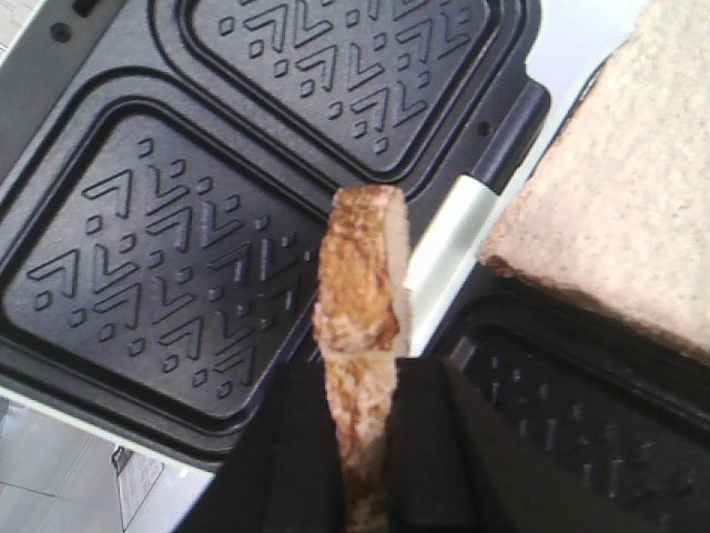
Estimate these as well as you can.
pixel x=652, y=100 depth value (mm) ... 184
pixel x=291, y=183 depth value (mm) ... 226
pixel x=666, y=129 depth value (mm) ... 174
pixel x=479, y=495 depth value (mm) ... 87
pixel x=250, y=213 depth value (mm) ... 223
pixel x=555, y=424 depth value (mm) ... 176
